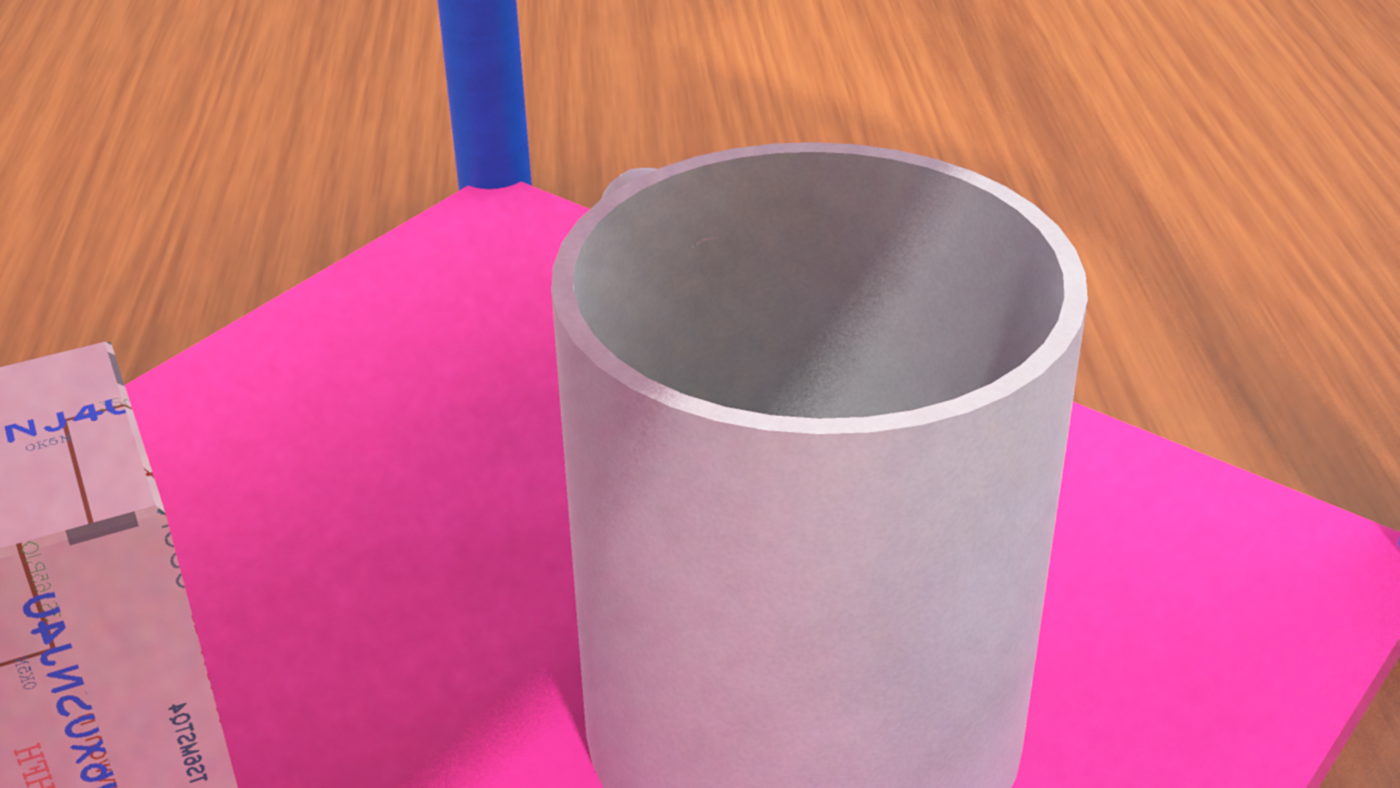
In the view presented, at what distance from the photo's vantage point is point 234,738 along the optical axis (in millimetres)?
287

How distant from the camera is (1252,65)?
0.504 metres

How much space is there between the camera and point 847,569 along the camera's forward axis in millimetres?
221

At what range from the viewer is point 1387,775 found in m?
0.290

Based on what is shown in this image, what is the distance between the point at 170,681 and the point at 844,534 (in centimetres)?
8.5

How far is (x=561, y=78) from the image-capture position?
1.653 feet

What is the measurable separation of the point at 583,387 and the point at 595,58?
30.5cm

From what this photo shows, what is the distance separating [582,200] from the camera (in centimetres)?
44.7

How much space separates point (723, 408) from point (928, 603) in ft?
0.135

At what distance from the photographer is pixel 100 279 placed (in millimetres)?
420

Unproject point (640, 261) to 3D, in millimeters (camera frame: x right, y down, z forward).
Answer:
(-9, -20, 262)

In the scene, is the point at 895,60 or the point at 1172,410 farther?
the point at 895,60

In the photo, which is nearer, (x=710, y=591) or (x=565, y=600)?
(x=710, y=591)

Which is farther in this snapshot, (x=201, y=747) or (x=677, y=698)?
(x=677, y=698)

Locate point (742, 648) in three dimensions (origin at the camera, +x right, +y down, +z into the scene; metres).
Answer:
(0.006, 0.034, 0.232)

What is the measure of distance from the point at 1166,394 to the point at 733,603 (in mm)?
181

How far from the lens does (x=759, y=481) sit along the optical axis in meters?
0.213

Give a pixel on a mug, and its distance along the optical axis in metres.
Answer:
(812, 531), 0.217 metres
